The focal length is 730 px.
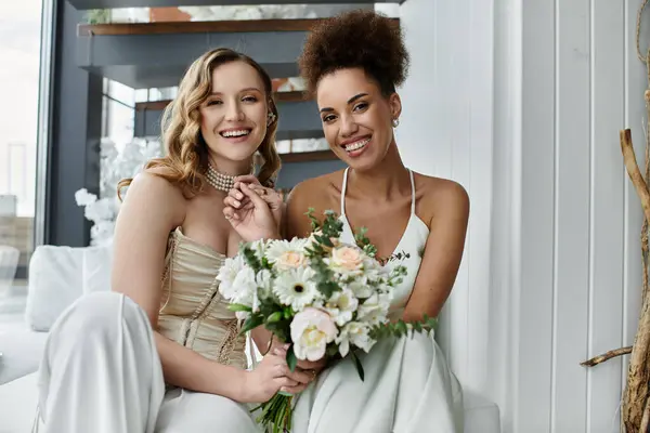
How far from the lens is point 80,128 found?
222 inches

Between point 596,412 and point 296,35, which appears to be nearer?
point 596,412

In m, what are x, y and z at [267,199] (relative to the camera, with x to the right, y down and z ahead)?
(-0.17, -0.05, 2.19)

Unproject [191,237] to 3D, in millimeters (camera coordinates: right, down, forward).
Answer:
(-387, 61, 2109)

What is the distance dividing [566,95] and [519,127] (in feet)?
0.72

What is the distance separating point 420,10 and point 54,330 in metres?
2.46

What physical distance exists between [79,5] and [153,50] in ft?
1.91

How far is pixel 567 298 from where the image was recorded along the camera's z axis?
254cm

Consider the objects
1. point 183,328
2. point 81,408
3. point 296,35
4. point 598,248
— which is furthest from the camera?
point 296,35

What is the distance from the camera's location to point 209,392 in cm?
188

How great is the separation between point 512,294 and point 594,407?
0.52 meters

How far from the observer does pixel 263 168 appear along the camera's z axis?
96.6 inches

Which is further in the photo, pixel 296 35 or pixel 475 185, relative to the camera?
pixel 296 35

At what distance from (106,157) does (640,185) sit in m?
4.23

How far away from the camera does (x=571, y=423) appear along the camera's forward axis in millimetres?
2564

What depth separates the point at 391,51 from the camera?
2.26 meters

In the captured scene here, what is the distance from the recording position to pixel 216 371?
1875 millimetres

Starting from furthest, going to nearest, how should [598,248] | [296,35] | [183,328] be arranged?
1. [296,35]
2. [598,248]
3. [183,328]

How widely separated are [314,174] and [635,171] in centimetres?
332

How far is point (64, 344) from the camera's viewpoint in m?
1.53

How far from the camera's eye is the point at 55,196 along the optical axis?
565 cm

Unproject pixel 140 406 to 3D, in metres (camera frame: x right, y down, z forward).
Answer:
(-0.40, 0.41, 1.58)

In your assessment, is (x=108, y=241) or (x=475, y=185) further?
(x=108, y=241)
